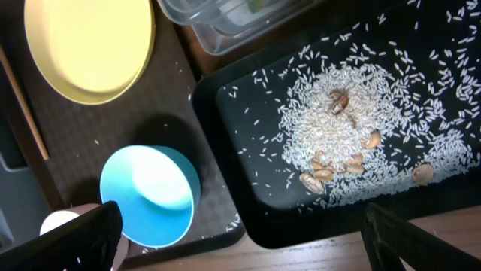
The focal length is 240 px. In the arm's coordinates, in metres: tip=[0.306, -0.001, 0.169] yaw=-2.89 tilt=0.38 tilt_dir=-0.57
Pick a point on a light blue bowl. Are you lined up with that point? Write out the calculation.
Light blue bowl: at (155, 224)
Spot straight below the gripper: (282, 142)
Error right in the picture ~ -0.151 m
Error up in the picture ~ -0.110 m
Picture right, in the arm's axes = (cos(yaw), sin(yaw)) = (cos(-2.89), sin(-2.89)) = (-0.969, -0.249)
Picture up, in the arm's axes = (-sin(yaw), cos(yaw)) = (0.249, -0.969)
Move = error right * picture right + error up * picture up = -0.151 * (-0.969, -0.249) + (-0.110) * (0.249, -0.969) = (0.119, 0.144) m
Target = tip + move = (0.306, -0.001) + (0.119, 0.144) = (0.425, 0.143) m
Distance to move = sqrt(0.119**2 + 0.144**2) = 0.187 m
Lined up (within 0.02 m)? 0.187 >= 0.02, so no
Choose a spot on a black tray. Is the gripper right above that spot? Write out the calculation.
Black tray: at (279, 229)
Spot straight below the gripper: (282, 142)
Error right in the picture ~ 0.002 m
Error up in the picture ~ -0.098 m
Picture right, in the arm's axes = (cos(yaw), sin(yaw)) = (cos(-2.89), sin(-2.89)) = (-0.969, -0.249)
Picture up, in the arm's axes = (-sin(yaw), cos(yaw)) = (0.249, -0.969)
Move = error right * picture right + error up * picture up = 0.002 * (-0.969, -0.249) + (-0.098) * (0.249, -0.969) = (-0.026, 0.094) m
Target = tip + move = (0.306, -0.001) + (-0.026, 0.094) = (0.280, 0.093) m
Distance to move = sqrt((-0.026)**2 + 0.094**2) = 0.098 m
Lined up (within 0.02 m)? 0.098 >= 0.02, so no
